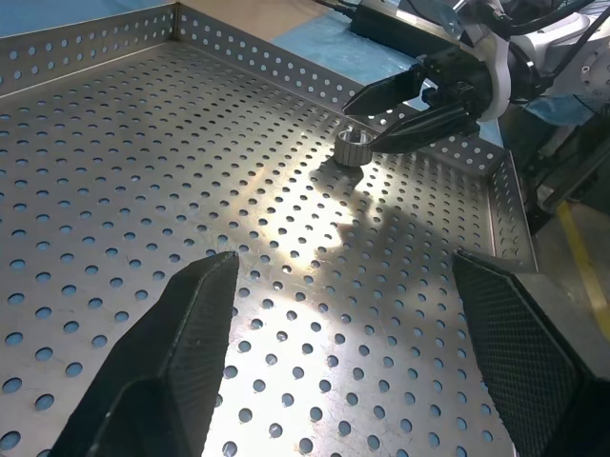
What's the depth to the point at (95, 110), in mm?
299 mm
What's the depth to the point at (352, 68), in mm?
527 mm
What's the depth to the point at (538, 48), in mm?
281 mm
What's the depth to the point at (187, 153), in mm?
296 mm
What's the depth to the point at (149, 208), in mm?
244 mm
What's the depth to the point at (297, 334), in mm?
207 mm
